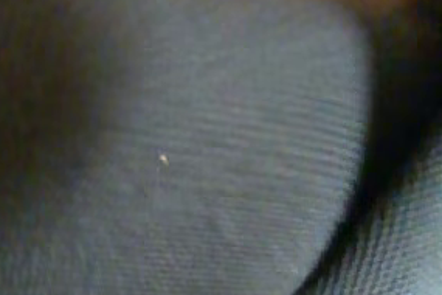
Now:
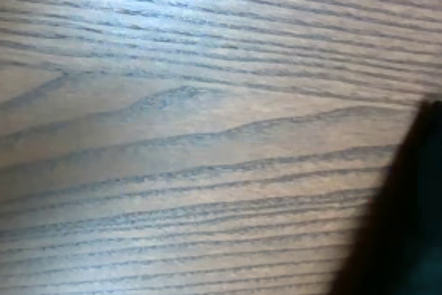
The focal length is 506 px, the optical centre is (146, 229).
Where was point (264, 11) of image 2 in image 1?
out of view
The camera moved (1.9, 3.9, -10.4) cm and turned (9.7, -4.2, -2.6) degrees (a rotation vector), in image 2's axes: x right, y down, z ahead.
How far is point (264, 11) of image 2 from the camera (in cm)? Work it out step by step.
Same point in image 1: out of view, so can't triangulate
Depth ≈ 20.2 cm
